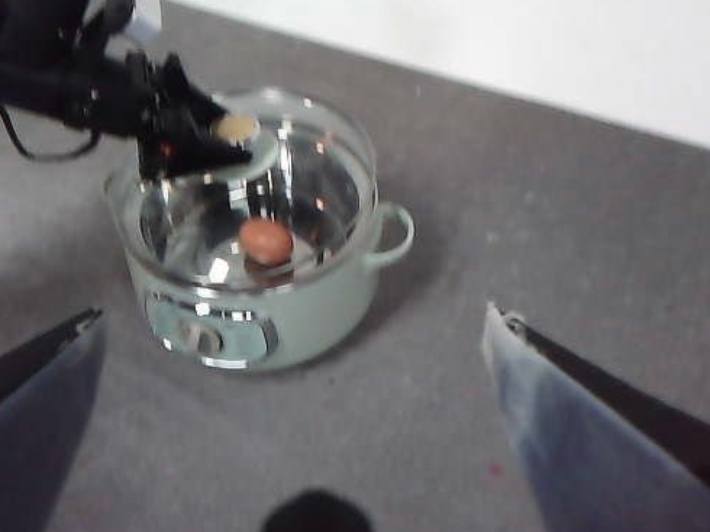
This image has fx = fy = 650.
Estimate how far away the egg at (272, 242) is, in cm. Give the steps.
Physical size ≈ 5.2 cm
Endpoints: (239, 242), (293, 242)
Size in the image = 293 − 239 = 54 px
Distance from the camera = focal length × physical size / size in the image = 650 × 5.2 / 54 = 62.6 cm
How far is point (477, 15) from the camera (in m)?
0.877
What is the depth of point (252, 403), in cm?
59.6
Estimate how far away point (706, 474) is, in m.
0.076
